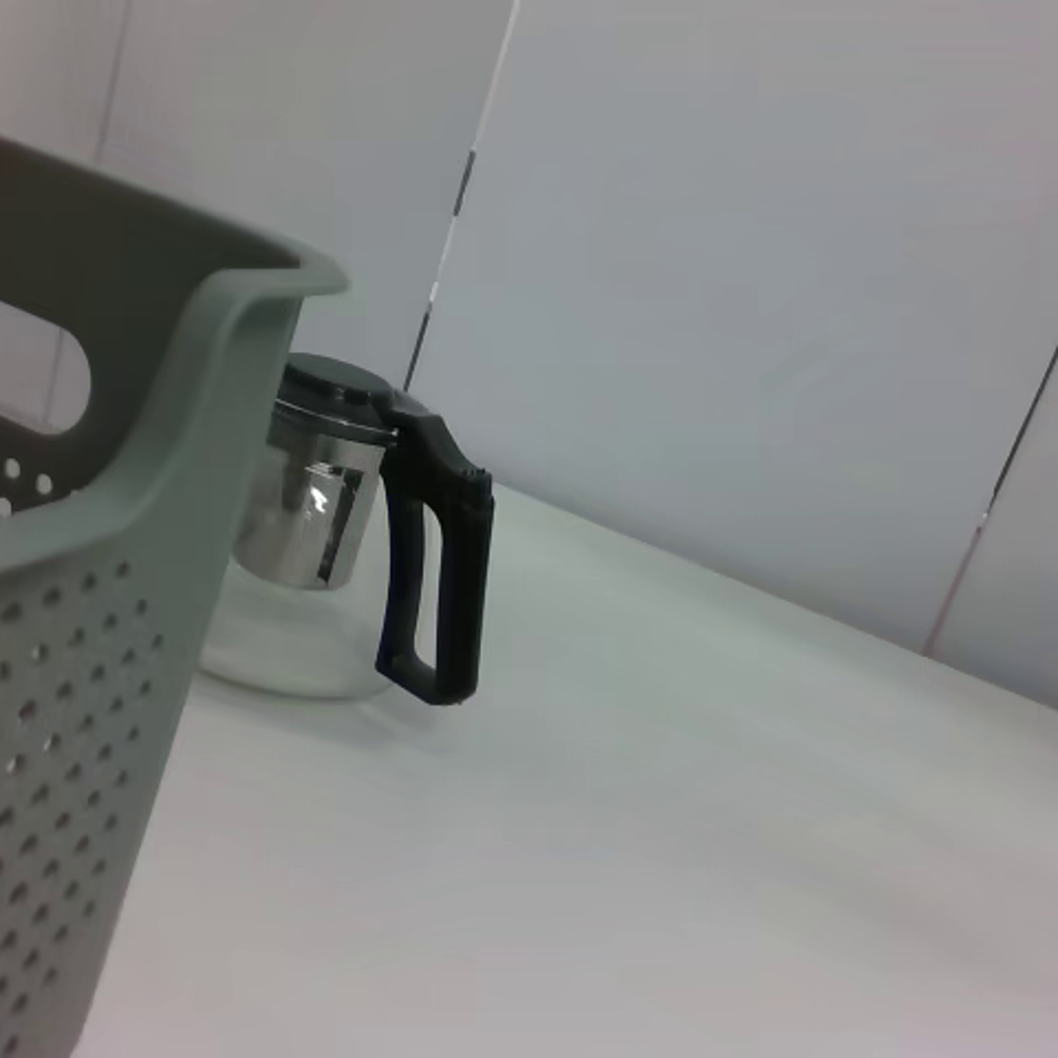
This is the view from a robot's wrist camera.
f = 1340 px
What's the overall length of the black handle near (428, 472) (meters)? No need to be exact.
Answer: 0.11 m
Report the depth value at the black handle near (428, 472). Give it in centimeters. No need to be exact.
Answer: 49 cm
